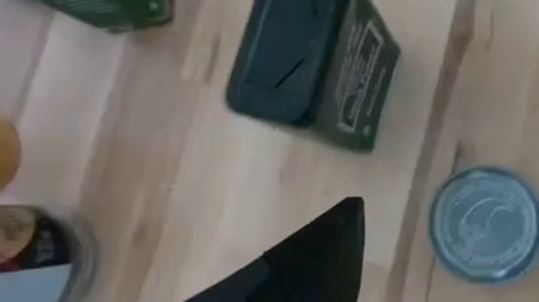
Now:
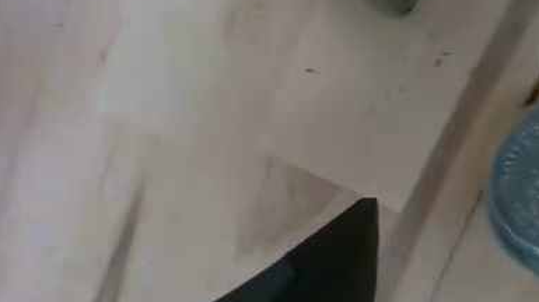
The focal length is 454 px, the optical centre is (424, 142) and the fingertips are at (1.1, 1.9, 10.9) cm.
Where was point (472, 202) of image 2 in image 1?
[432, 253]
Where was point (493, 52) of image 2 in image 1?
[423, 159]
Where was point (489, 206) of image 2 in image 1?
[443, 251]
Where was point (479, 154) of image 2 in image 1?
[429, 222]
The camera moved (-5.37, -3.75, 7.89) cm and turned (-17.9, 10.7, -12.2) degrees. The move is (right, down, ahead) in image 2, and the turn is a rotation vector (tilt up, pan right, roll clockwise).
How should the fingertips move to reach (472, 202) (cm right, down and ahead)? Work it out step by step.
In image 1: (432, 253)
Lens distortion: small
Corrected for the turn = (432, 253) rotated by (17.9, -10.7, 12.2) degrees = (339, 100)
Disparity in x = 339 - 472 = -133 px
Pixels from centre = 339 - 424 = -85 px
Depth = (focal length * move right - pixels from centre * move ahead) / disparity = (454 * (-5.37) - (-85) * 7.89) / (-133) = (-2437.98 - (-670.65)) / (-133) = -1767.33 / (-133) = 13.3 cm
Right of the camera = (x - centre x) * depth / focal length = (472 - 424) * 13.3 / 454 = 1.4 cm
Down from the camera = (y - centre y) * depth / focal length = (202 - 142) * 13.3 / 454 = 1.8 cm
Offset = (right, down, depth) - fingertips = (1.4, 1.8, 13.3) - (1.1, 1.9, 10.9) = (0.3, -0.1, 2.4) cm
Between the fingers? no
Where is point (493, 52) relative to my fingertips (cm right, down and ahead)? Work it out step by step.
In image 1: (423, 159)
Lens distortion: small
Corrected for the turn = (423, 159) rotated by (17.9, -10.7, 12.2) degrees = (347, 3)
Disparity in x = 347 - 493 = -146 px
Pixels from centre = 347 - 424 = -77 px
Depth = (focal length * move right - pixels from centre * move ahead) / disparity = (454 * (-5.37) - (-77) * 7.89) / (-146) = (-2437.98 - (-607.53)) / (-146) = -1830.45 / (-146) = 12.5 cm
Right of the camera = (x - centre x) * depth / focal length = (493 - 424) * 12.5 / 454 = 1.9 cm
Down from the camera = (y - centre y) * depth / focal length = (52 - 142) * 12.5 / 454 = -2.5 cm
Offset = (right, down, depth) - fingertips = (1.9, -2.5, 12.5) - (1.1, 1.9, 10.9) = (0.8, -4.4, 1.6) cm
Between the fingers? no
